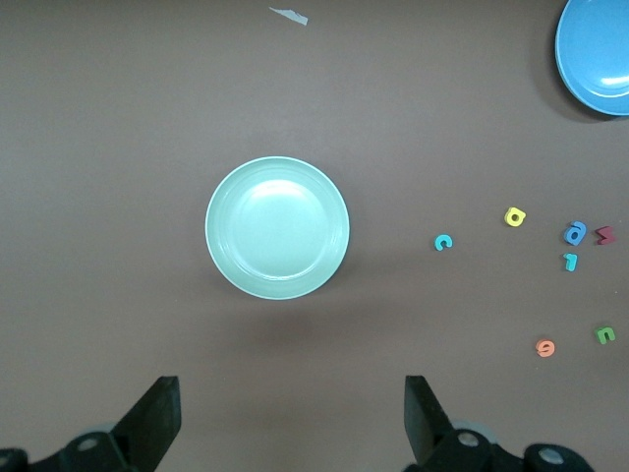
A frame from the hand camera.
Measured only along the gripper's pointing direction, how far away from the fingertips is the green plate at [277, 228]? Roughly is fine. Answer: Around 38 centimeters to go.
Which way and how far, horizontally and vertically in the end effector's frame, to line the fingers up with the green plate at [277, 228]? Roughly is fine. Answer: It's 5 centimeters left and 5 centimeters up.
